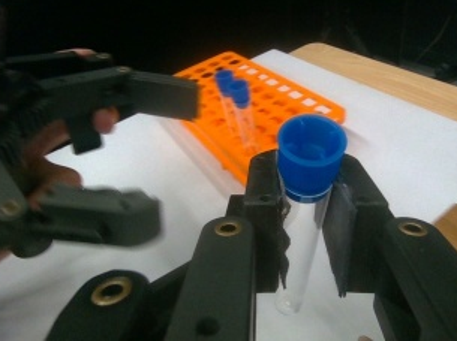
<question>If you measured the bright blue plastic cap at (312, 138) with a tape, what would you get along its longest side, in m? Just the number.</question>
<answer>0.018</answer>
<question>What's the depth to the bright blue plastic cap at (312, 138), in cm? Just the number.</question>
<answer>7.2</answer>
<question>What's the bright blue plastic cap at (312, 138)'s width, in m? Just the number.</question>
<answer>0.013</answer>
